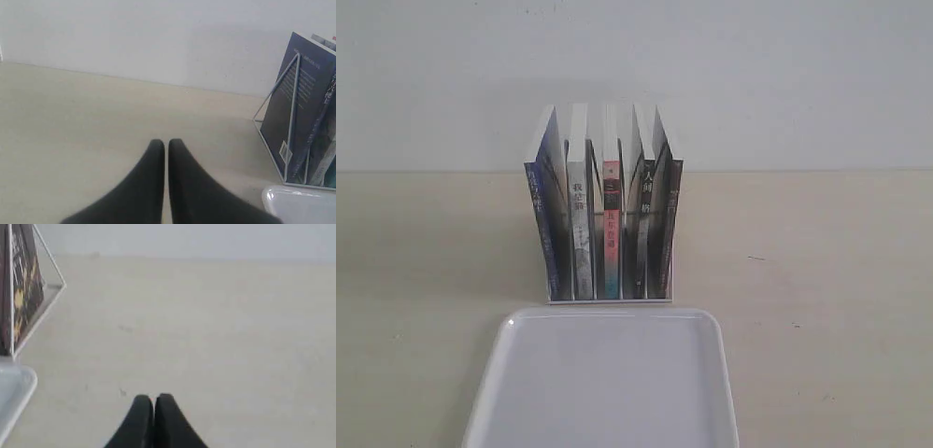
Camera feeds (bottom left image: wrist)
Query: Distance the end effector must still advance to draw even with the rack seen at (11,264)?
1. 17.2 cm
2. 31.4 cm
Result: 2
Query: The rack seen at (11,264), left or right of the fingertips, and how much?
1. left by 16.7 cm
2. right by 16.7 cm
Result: 1
